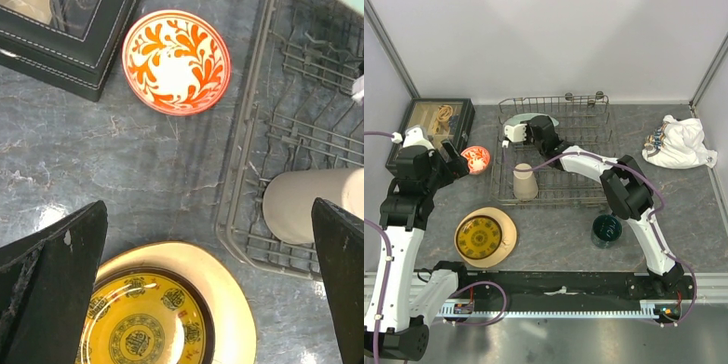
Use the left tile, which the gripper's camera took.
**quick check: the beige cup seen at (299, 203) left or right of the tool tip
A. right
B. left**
A

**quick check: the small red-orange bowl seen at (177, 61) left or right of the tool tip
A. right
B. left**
B

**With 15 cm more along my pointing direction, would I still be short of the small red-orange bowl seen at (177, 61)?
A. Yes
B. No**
A

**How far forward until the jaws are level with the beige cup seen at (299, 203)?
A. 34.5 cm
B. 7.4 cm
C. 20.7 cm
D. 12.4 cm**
D

